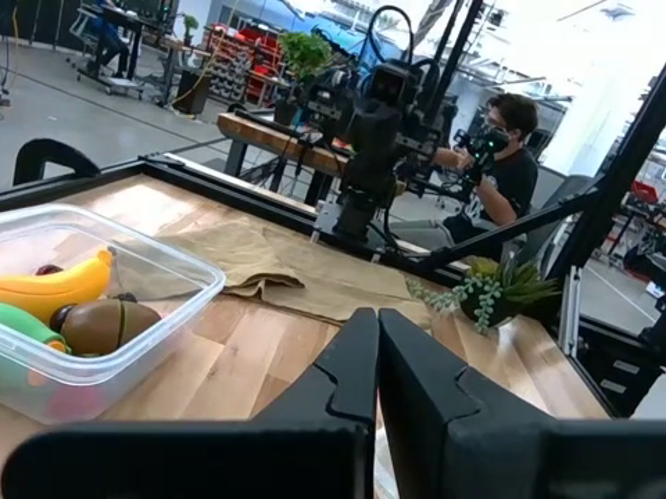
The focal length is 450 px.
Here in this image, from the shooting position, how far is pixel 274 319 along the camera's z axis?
476mm

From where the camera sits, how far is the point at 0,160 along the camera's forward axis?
2766 mm

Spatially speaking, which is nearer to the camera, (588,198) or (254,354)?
(254,354)

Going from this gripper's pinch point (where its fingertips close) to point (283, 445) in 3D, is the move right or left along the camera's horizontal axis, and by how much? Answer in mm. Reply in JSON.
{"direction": "left", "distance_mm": 16}

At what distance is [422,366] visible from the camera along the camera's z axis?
0.074 meters

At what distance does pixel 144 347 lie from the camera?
267 millimetres

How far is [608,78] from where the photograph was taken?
161.47 inches

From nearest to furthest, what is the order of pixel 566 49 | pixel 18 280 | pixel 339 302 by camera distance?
1. pixel 18 280
2. pixel 339 302
3. pixel 566 49

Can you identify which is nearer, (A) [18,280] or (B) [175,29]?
(A) [18,280]

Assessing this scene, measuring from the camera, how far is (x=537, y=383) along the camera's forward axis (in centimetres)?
55.0

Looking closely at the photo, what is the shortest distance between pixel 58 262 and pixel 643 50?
498.8 centimetres

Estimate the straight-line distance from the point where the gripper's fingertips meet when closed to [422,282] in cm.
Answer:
64.7

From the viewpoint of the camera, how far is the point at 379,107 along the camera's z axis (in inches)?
24.10

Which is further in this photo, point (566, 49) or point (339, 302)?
point (566, 49)

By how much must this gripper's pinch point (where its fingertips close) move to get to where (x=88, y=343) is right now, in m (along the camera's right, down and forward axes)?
(-0.171, 0.041, 0.183)

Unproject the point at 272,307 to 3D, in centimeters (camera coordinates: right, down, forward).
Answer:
(-6.6, 6.3, 49.7)

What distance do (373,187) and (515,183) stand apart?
1.487 m

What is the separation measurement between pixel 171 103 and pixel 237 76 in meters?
0.946

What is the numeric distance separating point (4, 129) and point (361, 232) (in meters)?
3.522

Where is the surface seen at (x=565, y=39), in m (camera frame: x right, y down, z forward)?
(2.256, -2.038, 4.289)

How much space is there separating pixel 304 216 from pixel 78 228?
0.461 metres

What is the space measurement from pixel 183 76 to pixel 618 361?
5292mm

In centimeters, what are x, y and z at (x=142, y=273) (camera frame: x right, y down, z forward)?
(-17.1, 2.2, 40.7)

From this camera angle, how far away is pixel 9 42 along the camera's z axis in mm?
4807

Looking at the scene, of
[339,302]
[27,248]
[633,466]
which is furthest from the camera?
[339,302]

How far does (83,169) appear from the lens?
0.612 meters

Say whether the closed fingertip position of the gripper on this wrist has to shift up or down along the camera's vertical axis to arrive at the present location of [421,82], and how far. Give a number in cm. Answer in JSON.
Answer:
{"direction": "up", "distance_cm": 25.4}
